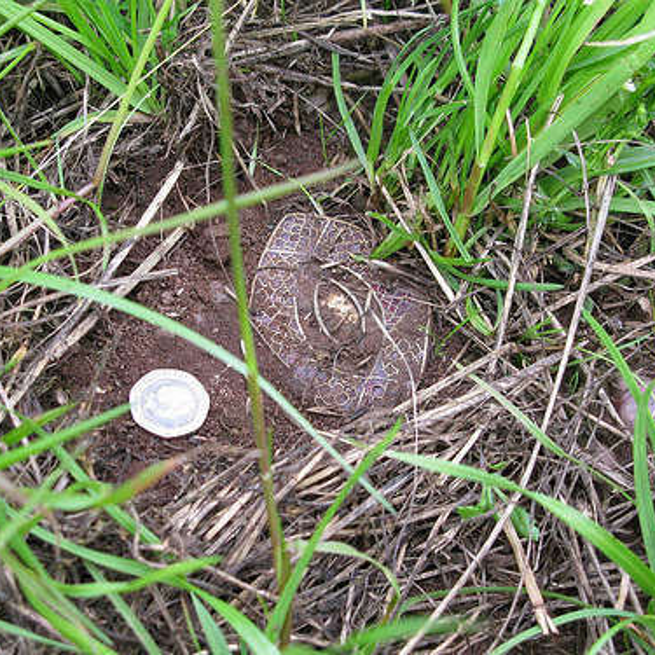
> What distance is the decorated metal object @ column 337, row 317 from the camera at? Roughly is fine. Tell me briefly.
About 308 millimeters.
> depth from camera for pixel column 475, row 538
Roughly is fine. Tell me briefly.
Maybe 281 millimeters.
> What's the distance between the small round coin @ column 170, row 402 and the decorated metal object @ column 337, row 317? Roughly is fine. Tell me briefly.
Approximately 54 millimeters.
> Work out how far the small round coin @ column 170, row 402 is from the camera's viewpoint. Roughly is fine. Tell me briefly.
Approximately 289 millimeters.
